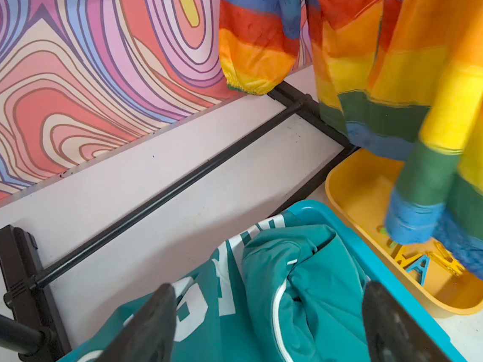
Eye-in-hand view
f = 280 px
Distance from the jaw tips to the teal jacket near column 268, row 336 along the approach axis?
About 6.6 cm.
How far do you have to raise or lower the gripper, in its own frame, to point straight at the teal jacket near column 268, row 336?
Down by 13.2 cm.
